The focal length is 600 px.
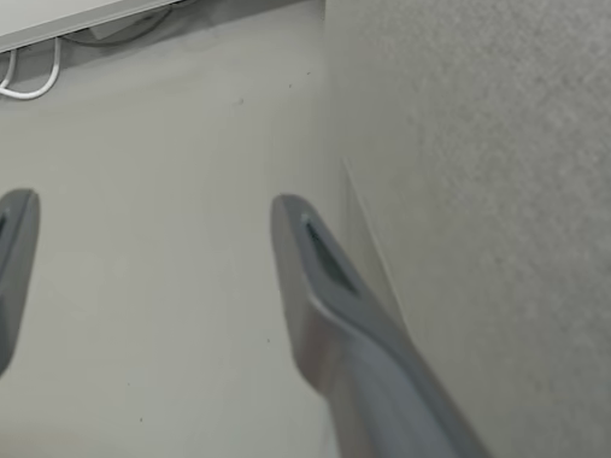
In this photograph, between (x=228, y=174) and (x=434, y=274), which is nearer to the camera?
(x=434, y=274)

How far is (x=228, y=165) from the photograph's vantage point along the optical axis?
0.56 metres

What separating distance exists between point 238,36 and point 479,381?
1.757 feet

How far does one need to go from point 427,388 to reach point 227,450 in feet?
1.23

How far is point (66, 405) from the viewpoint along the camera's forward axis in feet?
1.42

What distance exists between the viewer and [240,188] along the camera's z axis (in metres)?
0.55

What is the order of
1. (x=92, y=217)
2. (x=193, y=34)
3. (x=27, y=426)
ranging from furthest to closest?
(x=193, y=34), (x=92, y=217), (x=27, y=426)

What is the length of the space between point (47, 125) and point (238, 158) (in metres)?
0.23

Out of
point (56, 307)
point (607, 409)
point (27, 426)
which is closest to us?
point (607, 409)

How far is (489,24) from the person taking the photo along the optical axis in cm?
19.2

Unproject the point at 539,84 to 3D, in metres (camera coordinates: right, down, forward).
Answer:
(0.061, -0.039, 0.174)

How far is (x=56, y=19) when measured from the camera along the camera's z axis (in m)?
0.59

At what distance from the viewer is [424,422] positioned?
0.07 meters

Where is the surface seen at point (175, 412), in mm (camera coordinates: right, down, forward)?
(-95, 135, 431)

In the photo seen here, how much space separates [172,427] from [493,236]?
305 mm

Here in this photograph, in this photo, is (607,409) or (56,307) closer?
(607,409)

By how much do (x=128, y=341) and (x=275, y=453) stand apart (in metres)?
0.14

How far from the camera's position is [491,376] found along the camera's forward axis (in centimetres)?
22.4

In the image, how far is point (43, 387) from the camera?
44.1 centimetres

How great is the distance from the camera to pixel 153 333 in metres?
0.47

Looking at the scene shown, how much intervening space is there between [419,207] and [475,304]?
51 millimetres

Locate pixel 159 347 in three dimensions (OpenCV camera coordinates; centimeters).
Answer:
(-11.5, 9.5, 46.0)

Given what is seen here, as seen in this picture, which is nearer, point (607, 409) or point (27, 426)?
point (607, 409)
